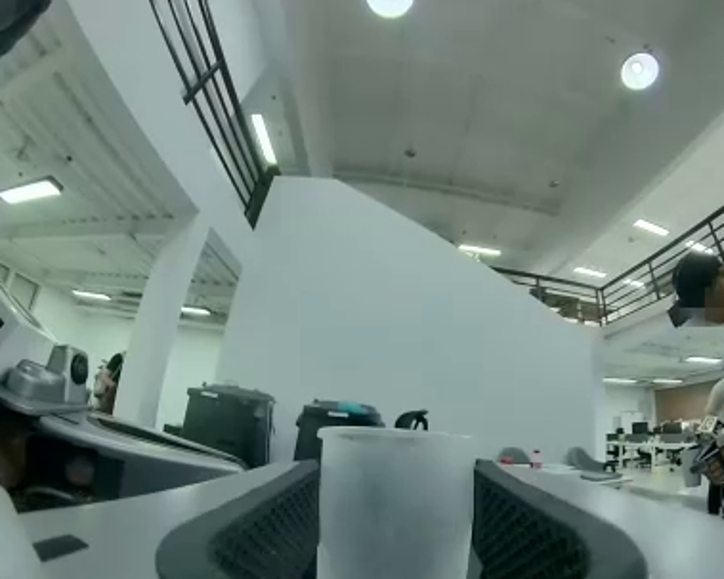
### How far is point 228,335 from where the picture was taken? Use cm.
~270 cm

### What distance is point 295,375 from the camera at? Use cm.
~250 cm

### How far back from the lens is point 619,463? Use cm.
~448 cm

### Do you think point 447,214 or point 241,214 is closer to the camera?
point 241,214

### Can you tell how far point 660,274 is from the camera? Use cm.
~338 cm

